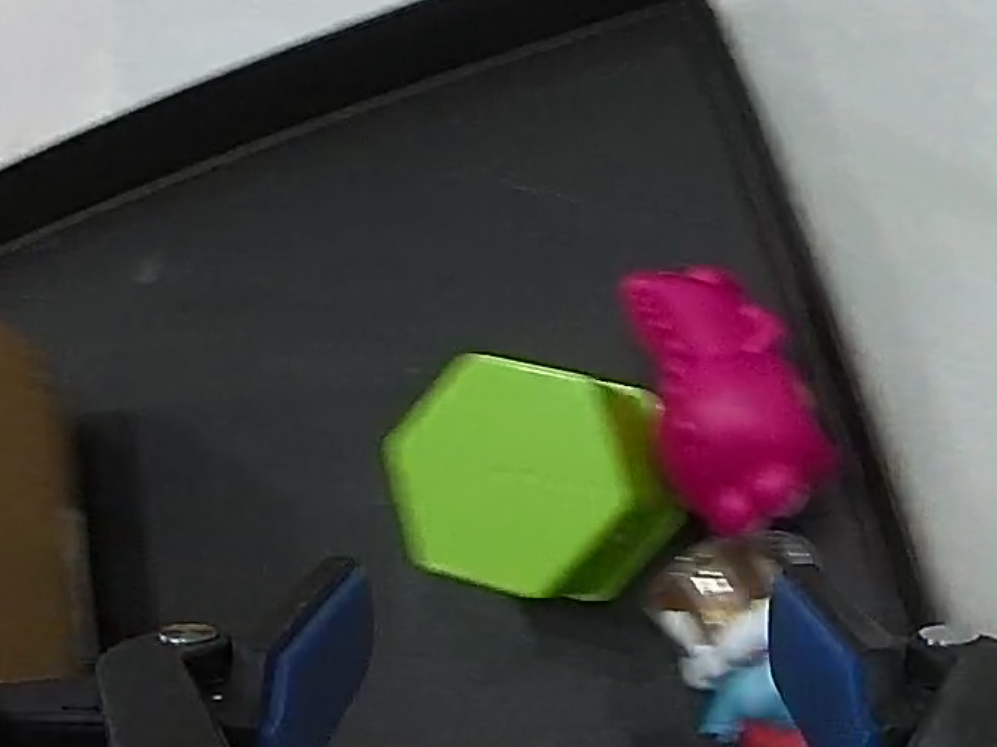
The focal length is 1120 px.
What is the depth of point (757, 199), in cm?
28.3
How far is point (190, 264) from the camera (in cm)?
32.0
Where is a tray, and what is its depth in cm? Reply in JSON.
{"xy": [242, 272], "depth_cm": 31.3}
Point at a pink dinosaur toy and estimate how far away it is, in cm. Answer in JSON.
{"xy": [747, 454], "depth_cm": 22.3}
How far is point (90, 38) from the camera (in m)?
0.400
